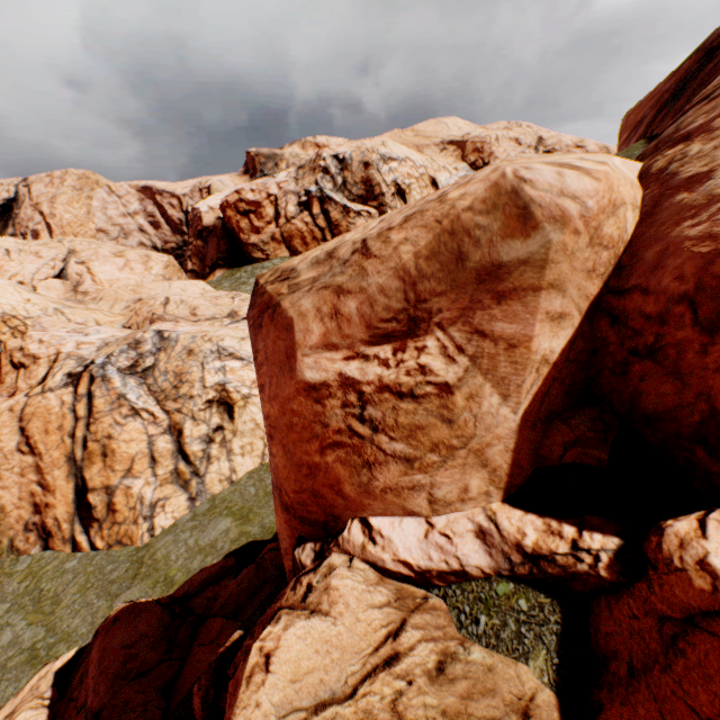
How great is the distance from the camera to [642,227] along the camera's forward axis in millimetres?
2811

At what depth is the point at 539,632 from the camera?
2264 millimetres

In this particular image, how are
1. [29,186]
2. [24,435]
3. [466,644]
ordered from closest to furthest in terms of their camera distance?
1. [466,644]
2. [24,435]
3. [29,186]

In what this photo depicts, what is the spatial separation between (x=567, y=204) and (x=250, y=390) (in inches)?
652

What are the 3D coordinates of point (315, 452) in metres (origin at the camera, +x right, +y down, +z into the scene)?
(-0.38, 0.79, 3.04)

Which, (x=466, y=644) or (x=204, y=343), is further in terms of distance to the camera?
(x=204, y=343)

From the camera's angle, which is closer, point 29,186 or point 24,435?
point 24,435

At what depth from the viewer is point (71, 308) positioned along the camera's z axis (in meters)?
32.1

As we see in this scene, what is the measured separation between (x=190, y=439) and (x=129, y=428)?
8.36 feet

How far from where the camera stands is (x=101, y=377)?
15.9m

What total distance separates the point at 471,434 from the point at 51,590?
1798 cm

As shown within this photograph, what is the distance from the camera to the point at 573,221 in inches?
103

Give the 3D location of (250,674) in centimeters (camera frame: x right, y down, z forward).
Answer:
(-70, 201, 231)

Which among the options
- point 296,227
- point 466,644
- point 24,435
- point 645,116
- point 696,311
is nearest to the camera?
point 696,311

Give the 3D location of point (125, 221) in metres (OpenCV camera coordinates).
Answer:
(-47.85, -28.34, 73.44)

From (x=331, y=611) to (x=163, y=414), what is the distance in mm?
15646

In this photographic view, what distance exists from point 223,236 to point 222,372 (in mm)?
50674

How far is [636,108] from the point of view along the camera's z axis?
6.57 m

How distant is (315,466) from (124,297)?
43363 mm

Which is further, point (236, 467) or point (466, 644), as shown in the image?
point (236, 467)

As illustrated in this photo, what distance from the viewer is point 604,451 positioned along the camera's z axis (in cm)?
265

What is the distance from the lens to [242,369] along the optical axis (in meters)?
17.7

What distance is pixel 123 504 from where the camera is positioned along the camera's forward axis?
14805 millimetres
